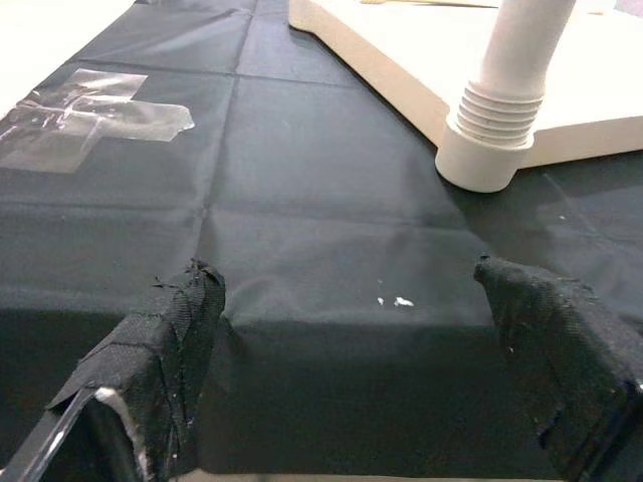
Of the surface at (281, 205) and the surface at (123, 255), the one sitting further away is the surface at (281, 205).
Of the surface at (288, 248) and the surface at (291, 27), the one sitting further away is the surface at (291, 27).
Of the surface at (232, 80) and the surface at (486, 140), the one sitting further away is the surface at (232, 80).
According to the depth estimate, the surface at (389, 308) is 170 mm from the camera.
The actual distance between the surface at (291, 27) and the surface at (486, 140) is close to 339 mm.
